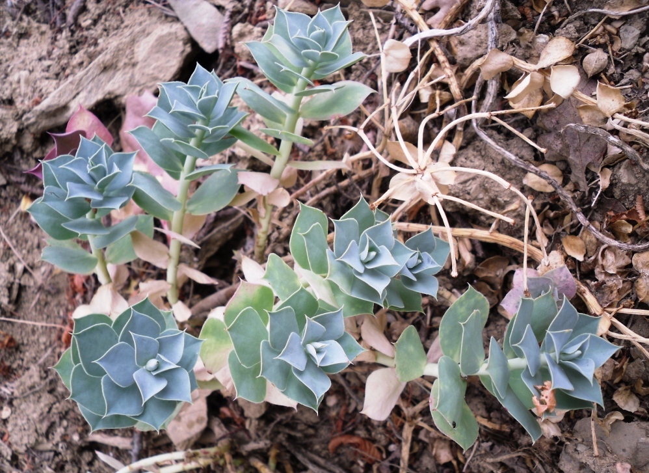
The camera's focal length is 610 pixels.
**Question:** Can you estimate how wide the leaf rosette at pixel 129,368 actually is? I need it in cm.
**Answer:** To grasp the leaf rosette at pixel 129,368, the gripper must open about 4.5 cm.

**Question:** Tell me how long the thick green stem at pixel 280,163 is, end to end. I need it in cm.
**Answer:** The span of the thick green stem at pixel 280,163 along its longest direction is 8.4 cm.

**Question:** I need the width of the thick green stem at pixel 280,163. I need it in cm.
**Answer:** The real-world width of the thick green stem at pixel 280,163 is close to 0.5 cm.

**Question:** What's larger, the dried leaf at pixel 382,393 or the euphorbia myrsinites plant at pixel 284,298?
**Answer:** Looking at the dried leaf at pixel 382,393 and the euphorbia myrsinites plant at pixel 284,298, the one that is larger in reality is the euphorbia myrsinites plant.

**Question:** Find the true width of the dried leaf at pixel 382,393. I need it in cm.
**Answer:** A grasp on the dried leaf at pixel 382,393 requires a jaw opening of about 1.3 cm.

